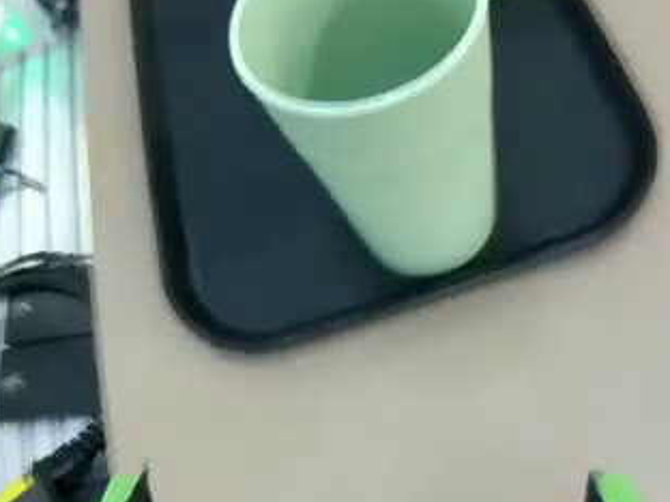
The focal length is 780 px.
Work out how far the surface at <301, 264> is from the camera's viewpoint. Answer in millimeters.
396 mm.
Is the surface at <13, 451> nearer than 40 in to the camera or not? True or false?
True.
